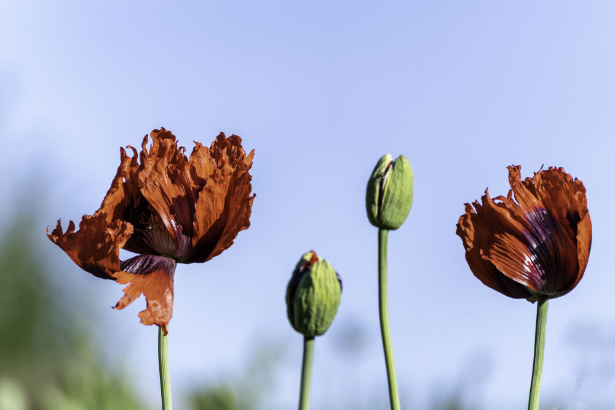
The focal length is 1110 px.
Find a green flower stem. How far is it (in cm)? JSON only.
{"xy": [385, 317], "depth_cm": 39.2}
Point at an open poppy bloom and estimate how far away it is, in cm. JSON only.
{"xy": [163, 217], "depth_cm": 42.3}
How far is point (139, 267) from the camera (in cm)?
43.3
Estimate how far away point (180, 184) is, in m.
0.431
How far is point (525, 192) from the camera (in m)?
0.440
